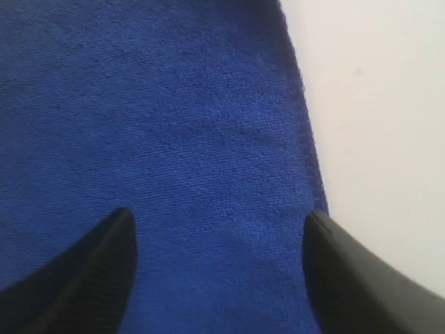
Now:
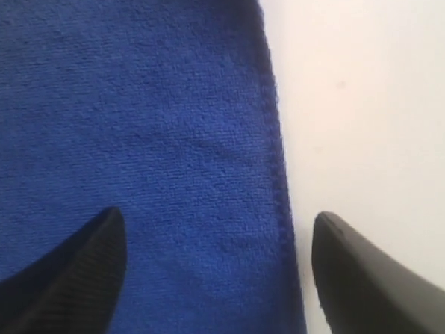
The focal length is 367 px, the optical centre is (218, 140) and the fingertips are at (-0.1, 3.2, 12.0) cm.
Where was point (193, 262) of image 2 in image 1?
[243, 231]
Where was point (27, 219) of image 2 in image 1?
[108, 203]
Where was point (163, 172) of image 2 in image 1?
[212, 157]
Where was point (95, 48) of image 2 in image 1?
[152, 60]
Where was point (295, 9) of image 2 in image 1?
[312, 12]
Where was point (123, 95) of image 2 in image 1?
[176, 96]
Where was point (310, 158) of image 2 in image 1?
[336, 137]
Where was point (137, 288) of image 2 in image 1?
[198, 255]
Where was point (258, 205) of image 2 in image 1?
[294, 180]
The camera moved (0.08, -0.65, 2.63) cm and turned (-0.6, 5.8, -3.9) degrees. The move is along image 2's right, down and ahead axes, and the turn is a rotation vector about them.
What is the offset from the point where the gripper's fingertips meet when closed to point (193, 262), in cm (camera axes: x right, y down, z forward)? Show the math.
Match in image 1: (243, 231)
Lens distortion: small
With the camera's turn undone = (243, 231) rotated by (0.6, -5.8, 3.9) degrees = (200, 227)
Shift in y = 227 - 262 = -35 px
Pixels from centre = 227 - 140 = 87 px
Depth = (focal length * move down - pixels from centre * move ahead) / shift = (367 * (-0.65) - 87 * 2.63) / (-35) = (-238.55 - 228.81) / (-35) = -467.36 / (-35) = 13.4 cm
Right of the camera = (x - centre x) * depth / focal length = (193 - 218) * 13.4 / 367 = -0.9 cm
Down from the camera = (y - centre y) * depth / focal length = (262 - 140) * 13.4 / 367 = 4.5 cm
Offset = (right, down, depth) - fingertips = (-0.9, 4.5, 13.4) - (-0.1, 3.2, 12.0) = (-0.8, 1.3, 1.4) cm
Would closing now pinch that exact spot? maybe
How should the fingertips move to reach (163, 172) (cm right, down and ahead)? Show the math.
Match in image 1: (212, 157)
Lens distortion: small
With the camera's turn undone = (212, 157) rotated by (0.6, -5.8, 3.9) degrees = (174, 152)
Shift in y = 152 - 172 = -20 px
Pixels from centre = 152 - 140 = 12 px
Depth = (focal length * move down - pixels from centre * move ahead) / shift = (367 * (-0.65) - 12 * 2.63) / (-20) = (-238.55 - 31.56) / (-20) = -270.11 / (-20) = 13.5 cm
Right of the camera = (x - centre x) * depth / focal length = (163 - 218) * 13.5 / 367 = -2.0 cm
Down from the camera = (y - centre y) * depth / focal length = (172 - 140) * 13.5 / 367 = 1.2 cm
Offset = (right, down, depth) - fingertips = (-2.0, 1.2, 13.5) - (-0.1, 3.2, 12.0) = (-1.9, -2.0, 1.5) cm
Would closing now pinch that exact spot? no
